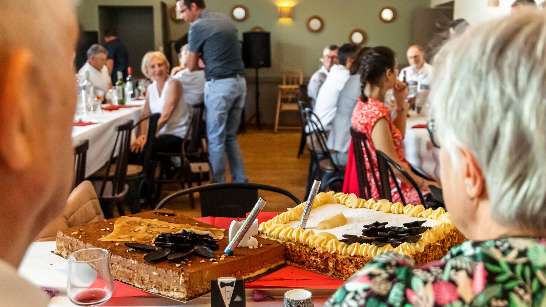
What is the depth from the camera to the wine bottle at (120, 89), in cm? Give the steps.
Edge pixels: (119, 71), (120, 104)
Physical span across the view ≈ 37.0 cm
Span in the image = √((120 − 119)² + (104 − 71)²) = 33 px
Focal length ≈ 540 px
Depth = focal length × physical span ÷ span in the image = 540 × 37.0 ÷ 33 = 605.5 cm
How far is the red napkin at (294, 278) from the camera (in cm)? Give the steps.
Edge pixels: (246, 282), (342, 283)
Physical span across the view ≈ 26.4 cm
Span in the image = √((342 − 246)² + (283 − 282)²) = 96 px
Depth = focal length × physical span ÷ span in the image = 540 × 26.4 ÷ 96 = 148.5 cm
